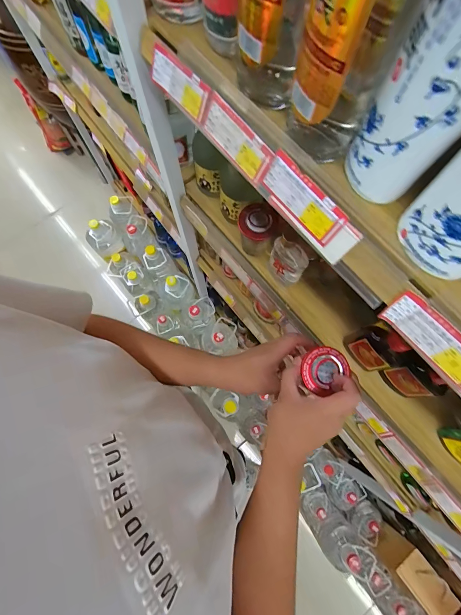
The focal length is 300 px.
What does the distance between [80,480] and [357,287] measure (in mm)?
268

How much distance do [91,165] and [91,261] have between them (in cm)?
92.3

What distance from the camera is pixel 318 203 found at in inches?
10.68

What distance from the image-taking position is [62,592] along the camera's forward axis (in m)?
0.152

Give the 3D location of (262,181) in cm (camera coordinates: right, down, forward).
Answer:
(3.2, -12.7, 30.1)

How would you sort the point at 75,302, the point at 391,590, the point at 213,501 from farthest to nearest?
the point at 391,590
the point at 75,302
the point at 213,501

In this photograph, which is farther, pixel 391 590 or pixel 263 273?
pixel 391 590

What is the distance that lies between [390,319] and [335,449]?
3.895 feet

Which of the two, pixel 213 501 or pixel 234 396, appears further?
pixel 234 396

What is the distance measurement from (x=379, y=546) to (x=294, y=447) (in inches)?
45.75

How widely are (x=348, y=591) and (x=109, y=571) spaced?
173.9 cm

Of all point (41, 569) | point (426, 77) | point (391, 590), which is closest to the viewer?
point (41, 569)

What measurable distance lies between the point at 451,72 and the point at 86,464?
317mm

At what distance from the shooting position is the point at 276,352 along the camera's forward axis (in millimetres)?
429

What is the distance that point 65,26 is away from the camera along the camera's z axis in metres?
0.657

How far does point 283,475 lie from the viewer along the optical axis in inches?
13.94

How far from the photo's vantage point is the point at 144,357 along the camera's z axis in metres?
0.447

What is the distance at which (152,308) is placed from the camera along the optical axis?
1370 mm

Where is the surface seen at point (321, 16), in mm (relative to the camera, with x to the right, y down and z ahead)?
(57, -182, 187)

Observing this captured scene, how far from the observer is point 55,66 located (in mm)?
1033

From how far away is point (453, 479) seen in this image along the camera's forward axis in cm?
47.0

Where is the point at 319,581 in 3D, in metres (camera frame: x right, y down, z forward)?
(0.425, 1.310, 1.428)

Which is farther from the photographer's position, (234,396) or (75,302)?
(234,396)
